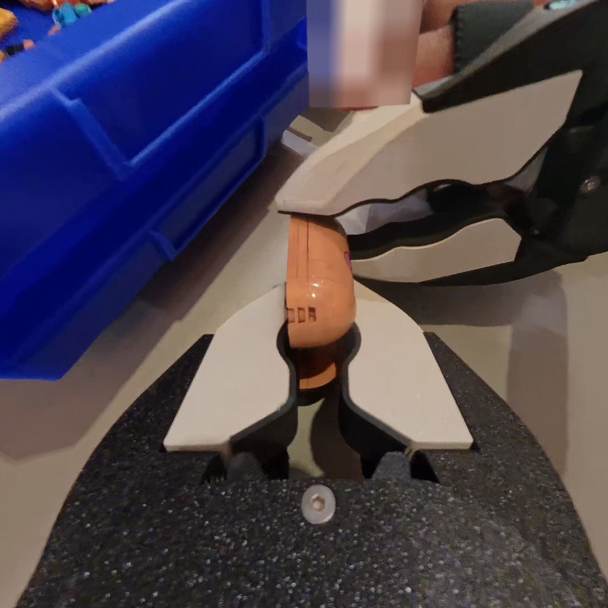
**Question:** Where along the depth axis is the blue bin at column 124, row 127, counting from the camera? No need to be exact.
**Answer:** 8 cm

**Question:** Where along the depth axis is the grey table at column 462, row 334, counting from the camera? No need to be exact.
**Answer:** 17 cm

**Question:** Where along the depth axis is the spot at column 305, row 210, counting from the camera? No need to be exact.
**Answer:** 10 cm

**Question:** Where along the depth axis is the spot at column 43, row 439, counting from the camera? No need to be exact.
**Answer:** 13 cm

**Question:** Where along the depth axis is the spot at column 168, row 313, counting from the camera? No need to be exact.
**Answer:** 16 cm

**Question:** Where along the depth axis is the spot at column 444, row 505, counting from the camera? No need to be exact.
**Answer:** 5 cm

